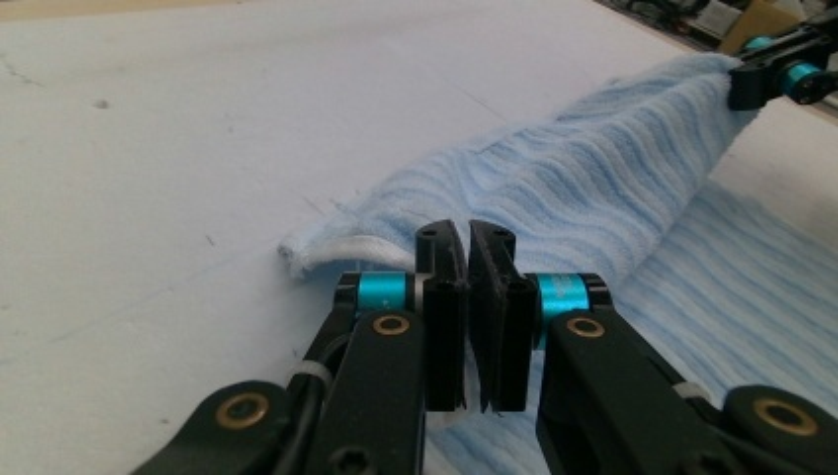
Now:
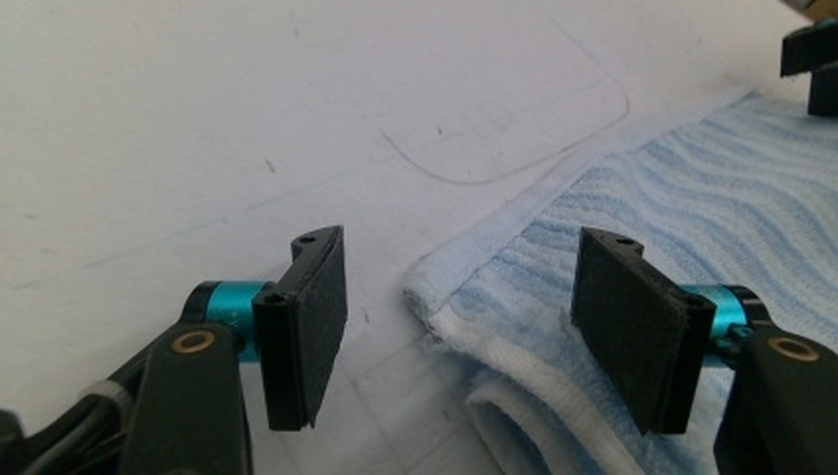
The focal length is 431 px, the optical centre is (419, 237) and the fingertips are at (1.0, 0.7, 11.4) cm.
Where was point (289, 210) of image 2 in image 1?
[226, 274]
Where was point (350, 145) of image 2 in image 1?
[279, 214]
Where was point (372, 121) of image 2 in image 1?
[298, 192]
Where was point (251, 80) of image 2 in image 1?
[193, 173]
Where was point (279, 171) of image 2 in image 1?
[218, 243]
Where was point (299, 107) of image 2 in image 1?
[234, 190]
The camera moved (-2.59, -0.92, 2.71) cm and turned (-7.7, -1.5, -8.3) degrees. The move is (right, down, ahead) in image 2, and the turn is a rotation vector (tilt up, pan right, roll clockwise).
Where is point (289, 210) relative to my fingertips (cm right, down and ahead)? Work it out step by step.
Same point in image 1: (226, 274)
Lens distortion: small
With the camera's turn undone = (226, 274) rotated by (7.7, 1.5, 8.3) degrees = (240, 189)
Shift in x = 240 - 289 = -49 px
Pixels from centre = 240 - 419 = -179 px
Depth = (focal length · move right - pixels from centre · move ahead) / shift = (431 · (-2.59) - (-179) · 2.71) / (-49) = (-1116.29 - (-485.09)) / (-49) = -631.2 / (-49) = 12.9 cm
Right of the camera = (x - centre x) · depth / focal length = (289 - 419) · 12.9 / 431 = -3.9 cm
Down from the camera = (y - centre y) · depth / focal length = (210 - 237) · 12.9 / 431 = -0.8 cm
From the fingertips = (right, down, depth) - fingertips = (-3.9, -0.8, 12.9) - (1.0, 0.7, 11.4) = (-4.9, -1.5, 1.5) cm
Is that point where the fingertips would close? no
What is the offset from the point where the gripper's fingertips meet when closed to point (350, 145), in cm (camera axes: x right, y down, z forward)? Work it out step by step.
Same point in image 1: (279, 214)
Lens distortion: small
With the camera's turn undone = (279, 214) rotated by (7.7, 1.5, 8.3) degrees = (298, 136)
Shift in x = 298 - 350 = -52 px
Pixels from centre = 298 - 419 = -121 px
Depth = (focal length · move right - pixels from centre · move ahead) / shift = (431 · (-2.59) - (-121) · 2.71) / (-52) = (-1116.29 - (-327.91)) / (-52) = -788.38 / (-52) = 15.2 cm
Right of the camera = (x - centre x) · depth / focal length = (350 - 419) · 15.2 / 431 = -2.4 cm
Down from the camera = (y - centre y) · depth / focal length = (145 - 237) · 15.2 / 431 = -3.2 cm
From the fingertips = (right, down, depth) - fingertips = (-2.4, -3.2, 15.2) - (1.0, 0.7, 11.4) = (-3.4, -3.9, 3.8) cm
Is that point where the fingertips would close? no
